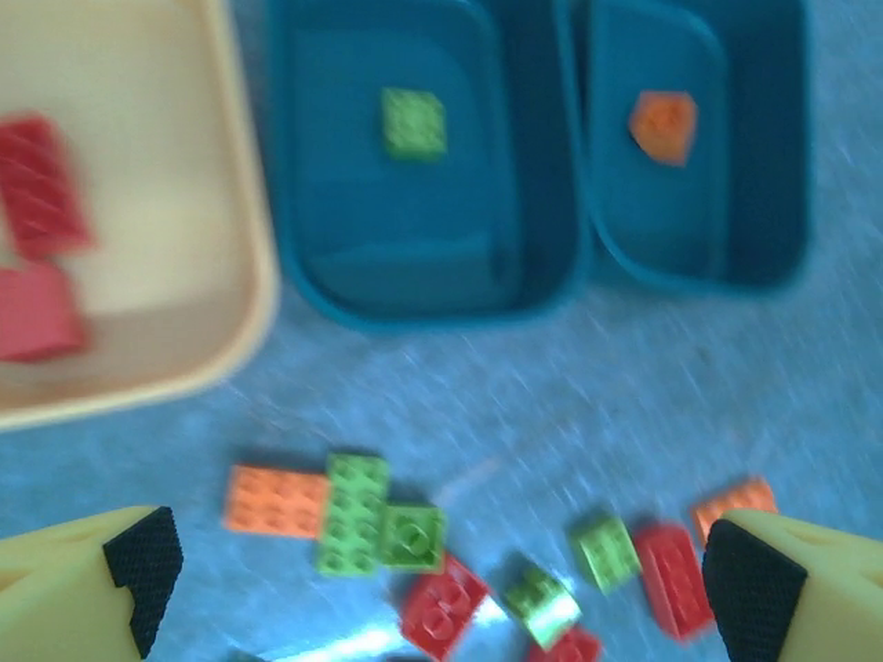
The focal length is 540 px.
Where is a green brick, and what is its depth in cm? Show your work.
Pixel: (360, 479)
Opposite edges: (347, 575), (360, 457)
Span in the image = √((360 - 347)² + (575 - 457)²) = 119 px
Physical span ≈ 6.3 cm
Distance from the camera = focal length × physical span / span in the image = 540 × 6.3 / 119 = 28.6 cm
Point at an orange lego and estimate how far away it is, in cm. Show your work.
Pixel: (271, 502)
Opposite edges: (229, 497), (322, 508)
Span in the image = √((322 - 229)² + (508 - 497)²) = 94 px
Physical span ≈ 4.7 cm
Distance from the camera = focal length × physical span / span in the image = 540 × 4.7 / 94 = 27.0 cm
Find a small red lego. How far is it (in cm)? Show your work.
Pixel: (443, 603)
Opposite edges: (414, 589), (467, 624)
Span in the image = √((467 - 414)² + (624 - 589)²) = 64 px
Physical span ≈ 3.6 cm
Distance from the camera = focal length × physical span / span in the image = 540 × 3.6 / 64 = 30.4 cm
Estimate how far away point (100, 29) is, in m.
0.292
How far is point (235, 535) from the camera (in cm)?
28.9
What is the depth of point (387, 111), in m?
0.318
